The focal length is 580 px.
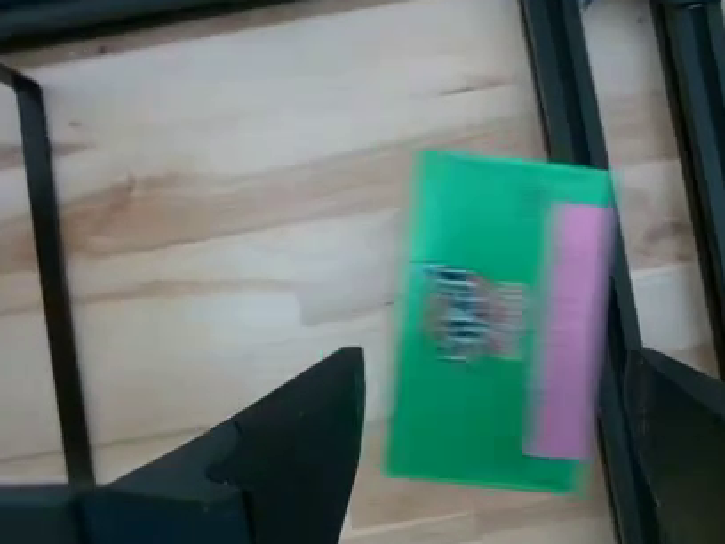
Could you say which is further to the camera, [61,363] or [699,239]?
[61,363]

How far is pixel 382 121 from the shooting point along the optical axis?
0.253 metres

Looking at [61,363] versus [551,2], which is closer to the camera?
[551,2]

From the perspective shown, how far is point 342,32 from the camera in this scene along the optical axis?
10.11 inches

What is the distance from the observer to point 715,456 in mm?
69

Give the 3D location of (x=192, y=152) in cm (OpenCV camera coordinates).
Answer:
(-7.4, -5.3, 26.6)

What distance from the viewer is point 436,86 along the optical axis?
249 mm

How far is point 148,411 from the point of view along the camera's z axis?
0.264 meters

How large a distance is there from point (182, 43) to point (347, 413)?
231 millimetres

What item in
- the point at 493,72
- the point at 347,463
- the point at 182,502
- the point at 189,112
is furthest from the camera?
the point at 189,112

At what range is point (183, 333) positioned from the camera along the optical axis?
0.263 metres

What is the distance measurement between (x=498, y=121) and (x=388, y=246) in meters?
0.072

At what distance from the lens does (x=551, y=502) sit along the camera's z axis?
235 millimetres

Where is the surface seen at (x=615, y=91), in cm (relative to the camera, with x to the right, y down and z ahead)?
(11.0, -7.8, 23.5)

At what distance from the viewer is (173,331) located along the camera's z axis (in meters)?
0.264

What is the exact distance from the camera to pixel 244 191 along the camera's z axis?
26.1 cm

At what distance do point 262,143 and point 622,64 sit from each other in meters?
0.161

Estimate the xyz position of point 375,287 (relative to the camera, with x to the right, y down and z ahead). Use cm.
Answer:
(0.7, 0.7, 25.0)

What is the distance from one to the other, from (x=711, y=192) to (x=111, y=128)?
10.19 inches

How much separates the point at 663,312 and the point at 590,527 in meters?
0.097

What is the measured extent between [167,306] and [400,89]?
0.458 feet

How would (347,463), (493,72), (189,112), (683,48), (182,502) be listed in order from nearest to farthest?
1. (182,502)
2. (347,463)
3. (683,48)
4. (493,72)
5. (189,112)

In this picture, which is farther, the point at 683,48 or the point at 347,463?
the point at 683,48
